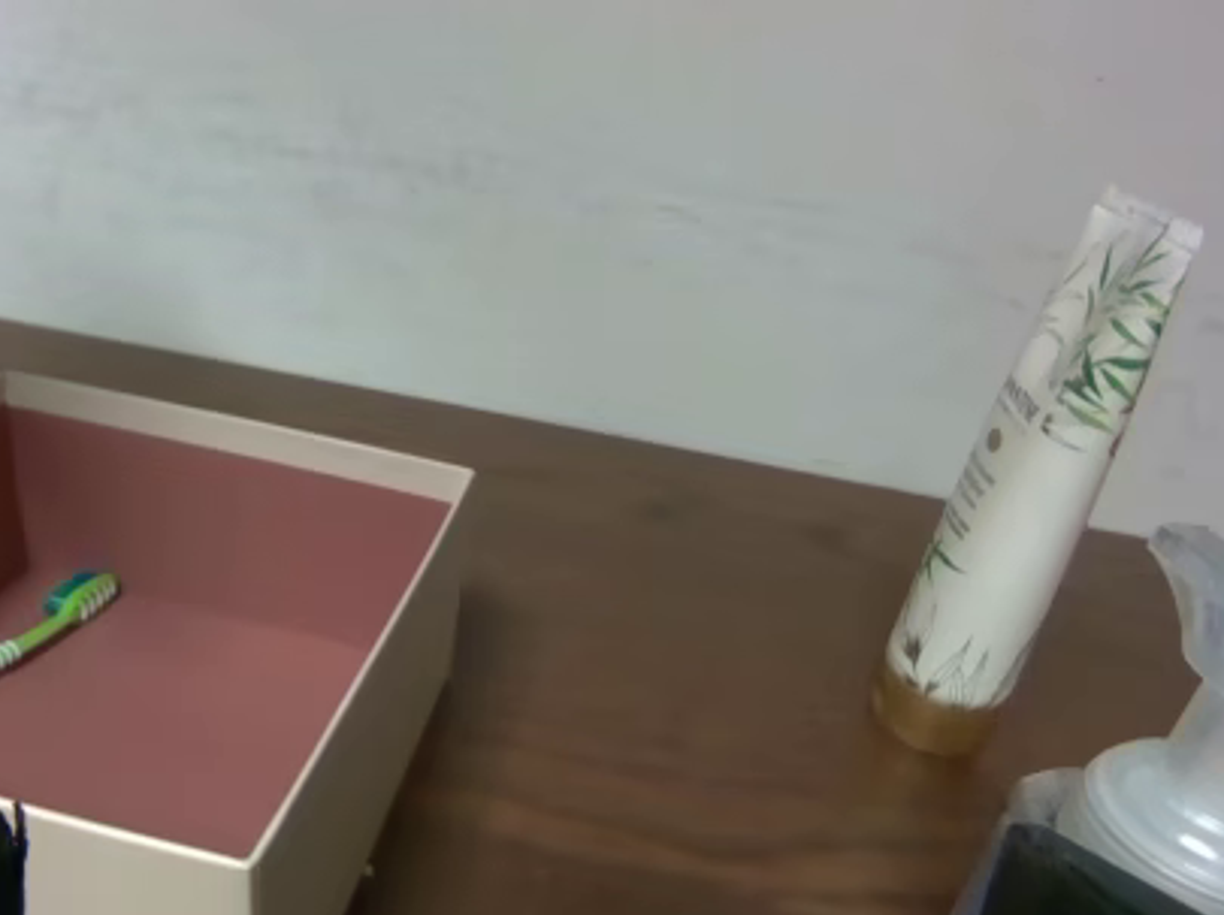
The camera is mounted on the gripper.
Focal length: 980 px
### If a curtain were drawn across the photo starting from the left edge, would the toothbrush near column 80, row 593 be hidden before the centre is?
Yes.

### Looking at a transparency of this image from the side where it reads correctly, is the tube near column 995, row 560 to the right or left?
Right.

### To stop the tube near column 995, row 560 from being pushed sideways into the toothbrush near column 80, row 593, which side of the tube near column 995, row 560 should a stopper go on, right or left, as the camera sees it?
Left.

